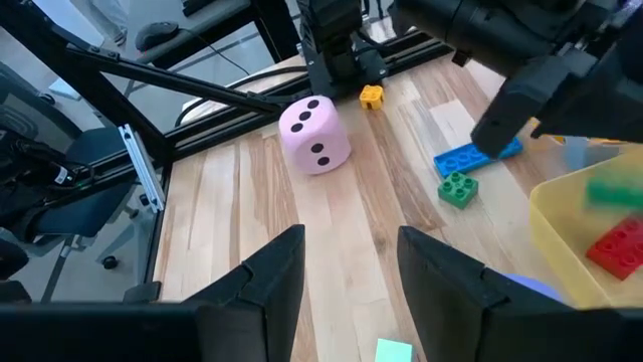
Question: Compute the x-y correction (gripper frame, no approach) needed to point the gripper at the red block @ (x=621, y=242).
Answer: The in-plane displacement from the gripper axis to the red block @ (x=621, y=242) amounts to 25.1 cm to the right and 9.3 cm down.

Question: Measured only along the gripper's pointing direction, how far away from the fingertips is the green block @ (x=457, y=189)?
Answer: Looks like 24.4 cm.

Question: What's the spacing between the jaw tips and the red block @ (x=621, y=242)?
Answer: 30.8 cm in a straight line.

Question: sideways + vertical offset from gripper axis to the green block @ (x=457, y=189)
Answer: It's 14.0 cm to the right and 8.0 cm down.

